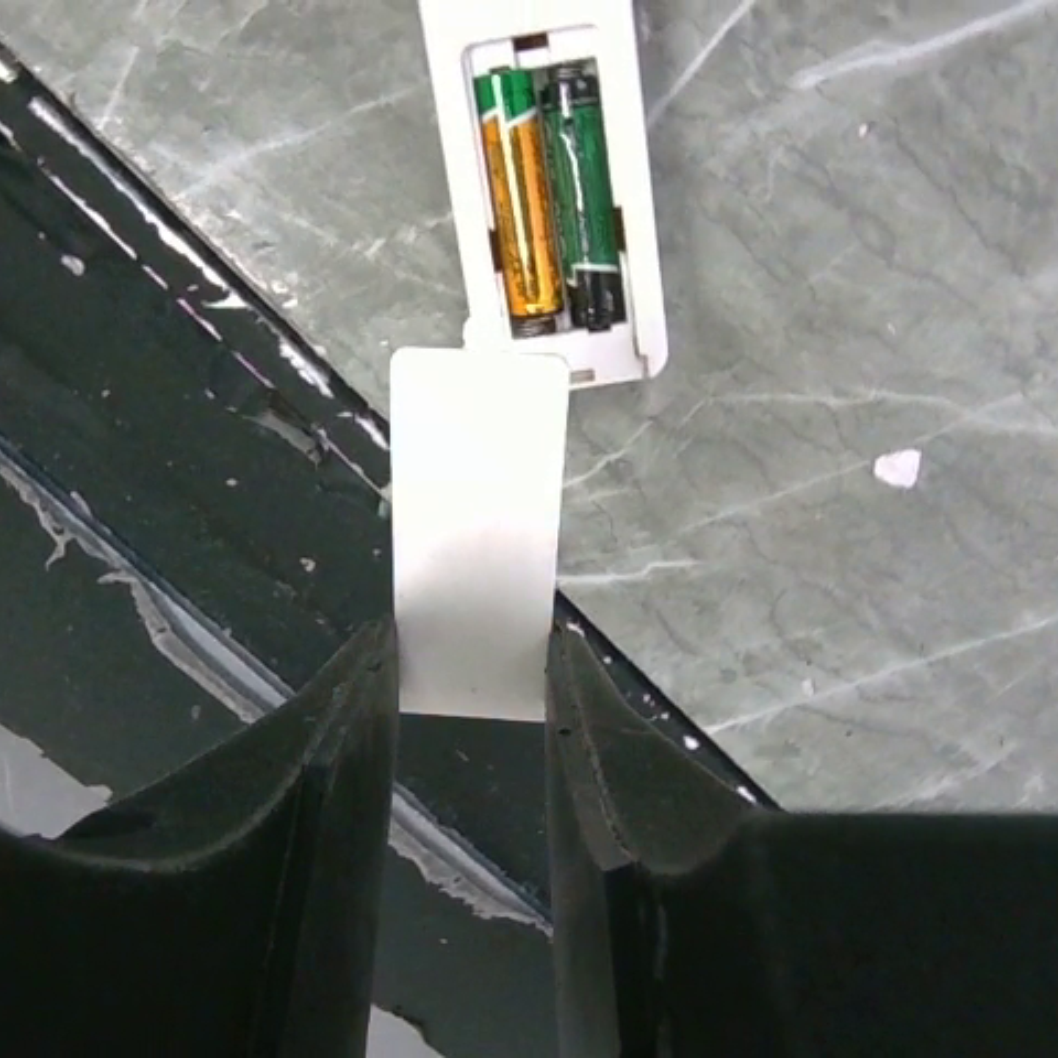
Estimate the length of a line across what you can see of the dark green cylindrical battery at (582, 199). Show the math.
True size ≈ 4.5 cm
Endpoints: (566, 65), (598, 328)
Size in the image = √((598 − 566)² + (328 − 65)²) = 265 px
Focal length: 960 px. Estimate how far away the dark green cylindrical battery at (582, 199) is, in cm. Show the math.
Depth = focal length × true size ÷ size in the image = 960 × 4.5 ÷ 265 = 16.3 cm
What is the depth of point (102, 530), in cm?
21.1
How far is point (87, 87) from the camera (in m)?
0.182
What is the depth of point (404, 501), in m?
0.135
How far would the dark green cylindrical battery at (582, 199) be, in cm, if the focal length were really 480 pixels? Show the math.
Depth = focal length × true size ÷ size in the image = 480 × 4.5 ÷ 265 = 8.2 cm
